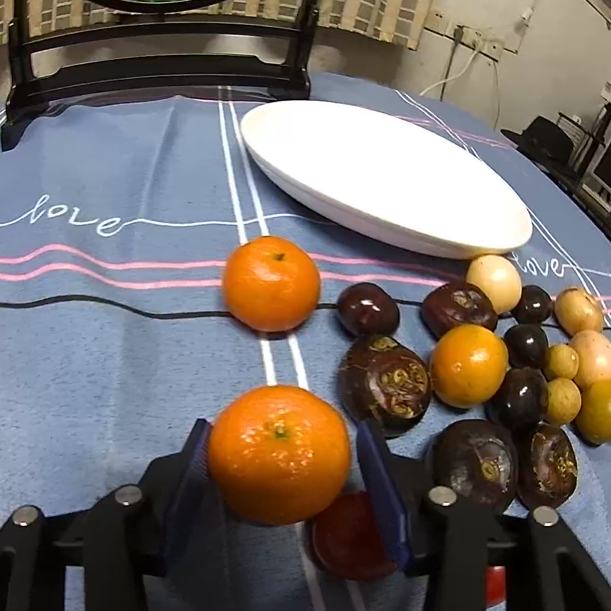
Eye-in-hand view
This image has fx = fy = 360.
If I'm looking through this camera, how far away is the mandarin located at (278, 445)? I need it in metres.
About 0.096 m.

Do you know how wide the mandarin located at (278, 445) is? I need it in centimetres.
About 4.3 cm.

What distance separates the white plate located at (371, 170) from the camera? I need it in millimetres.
About 288 mm.

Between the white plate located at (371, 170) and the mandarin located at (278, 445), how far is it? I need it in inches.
About 10.6 in.

